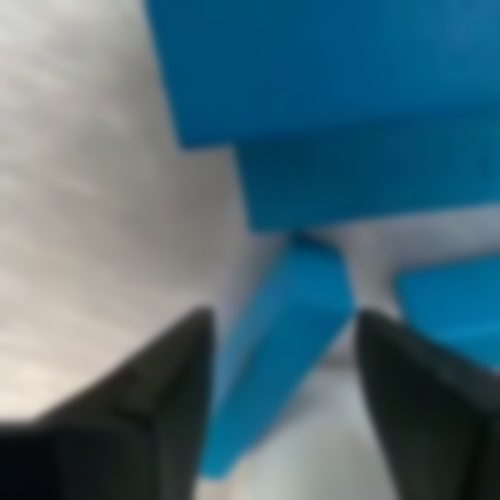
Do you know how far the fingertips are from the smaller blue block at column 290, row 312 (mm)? 15
